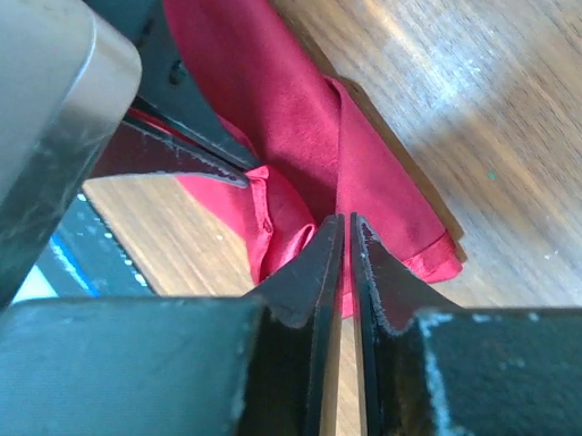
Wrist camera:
[INFO] the red cloth at <329, 164> sideways distance from gripper (cm; use signs: + is right): -0.7
[INFO] forward gripper travel left to the red cloth at <329, 164> (cm): 4.2
